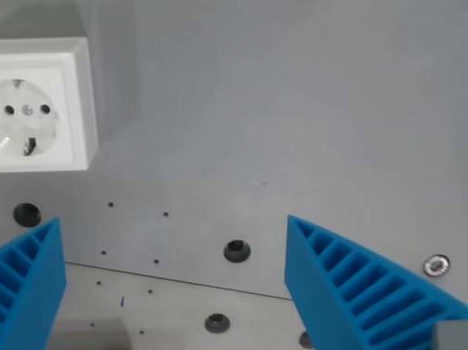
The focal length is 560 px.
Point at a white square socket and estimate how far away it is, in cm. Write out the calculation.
Location: (23, 88)
Opposite edges: (22, 39), (26, 171)
Size in pixels = √((26 − 22)² + (171 − 39)²) = 132 px
Actual size ≈ 7.3 cm
Distance = focal length × actual size / size in pixels = 560 × 7.3 / 132 = 31.0 cm
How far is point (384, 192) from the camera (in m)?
0.359
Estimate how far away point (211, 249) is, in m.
0.379
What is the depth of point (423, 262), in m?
0.383
